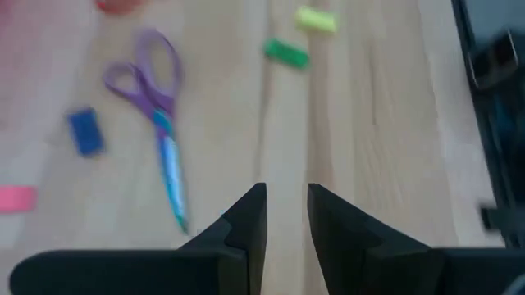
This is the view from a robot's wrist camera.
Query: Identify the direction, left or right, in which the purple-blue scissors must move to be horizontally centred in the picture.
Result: Right
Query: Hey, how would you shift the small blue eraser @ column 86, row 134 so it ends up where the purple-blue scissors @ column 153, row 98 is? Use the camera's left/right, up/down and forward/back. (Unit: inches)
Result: Right: 2.2 inches, up: 1.4 inches and forward: 0.6 inches
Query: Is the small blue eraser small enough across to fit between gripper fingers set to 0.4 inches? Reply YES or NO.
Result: NO
